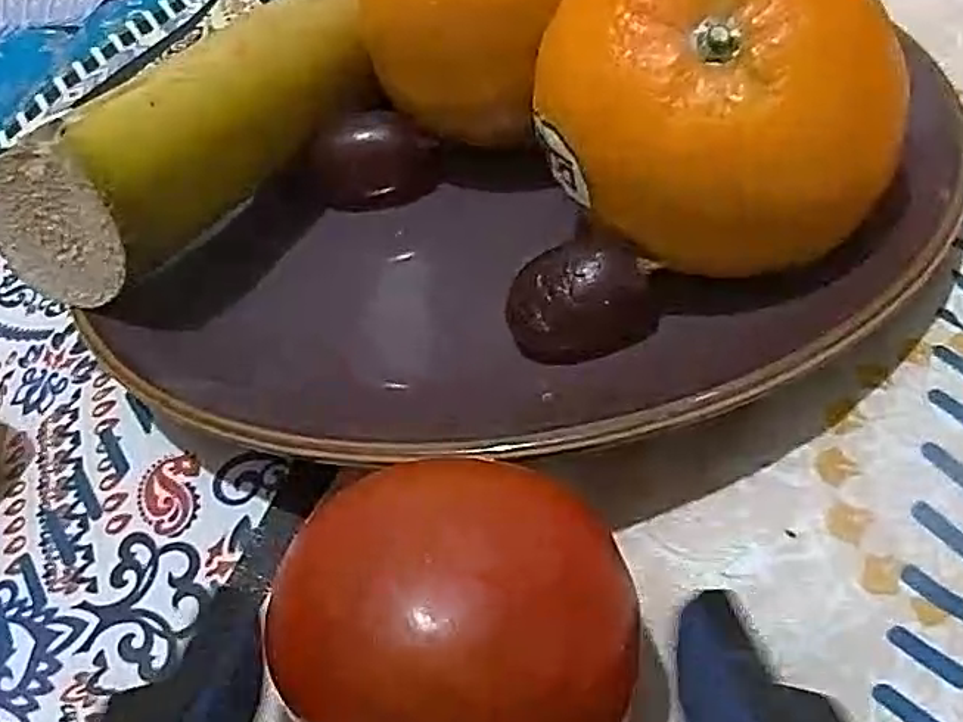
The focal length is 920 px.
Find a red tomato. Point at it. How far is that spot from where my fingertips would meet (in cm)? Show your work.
Where the fingertips would meet: at (471, 644), depth: about 12.9 cm
Red tomato: at (453, 615), depth: about 9.2 cm
Forward = object depth - fingertip depth = 9.2 - 12.9 = -3.7 cm
Right of the fingertips: about -0.2 cm
Down from the fingertips: about -1.4 cm
Distance = sqrt(forward^2 + right^2 + down^2) = sqrt((-3.7)^2 + (-0.2)^2 + (-1.4)^2) = 4.0 cm
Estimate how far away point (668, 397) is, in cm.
12.3
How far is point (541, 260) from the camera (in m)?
0.151
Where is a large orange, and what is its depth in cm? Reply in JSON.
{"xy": [723, 77], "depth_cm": 12.5}
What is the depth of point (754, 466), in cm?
13.6
